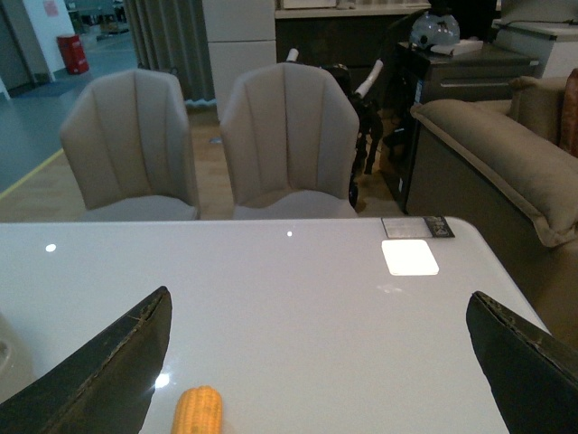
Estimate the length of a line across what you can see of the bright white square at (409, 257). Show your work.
Physical span ≈ 9.2 cm
Opposite edges: (385, 257), (433, 257)
Apparent span = 433 - 385 = 48 px
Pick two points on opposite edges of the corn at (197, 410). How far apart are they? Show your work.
Physical span ≈ 4.8 cm
Opposite edges: (175, 410), (221, 410)
Apparent span = 221 - 175 = 46 px
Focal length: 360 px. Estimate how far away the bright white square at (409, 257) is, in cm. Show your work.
Distance = focal length × physical span / apparent span = 360 × 9.2 / 48 = 69.0 cm
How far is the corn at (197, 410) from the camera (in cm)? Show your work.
Distance = focal length × physical span / apparent span = 360 × 4.8 / 46 = 37.6 cm
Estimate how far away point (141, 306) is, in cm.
8.8
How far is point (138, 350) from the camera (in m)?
0.081
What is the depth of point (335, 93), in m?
1.072
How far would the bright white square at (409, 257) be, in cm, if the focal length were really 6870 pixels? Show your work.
Distance = focal length × physical span / apparent span = 6870 × 9.2 / 48 = 1316.7 cm
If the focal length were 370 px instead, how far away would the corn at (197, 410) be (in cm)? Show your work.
Distance = focal length × physical span / apparent span = 370 × 4.8 / 46 = 38.6 cm
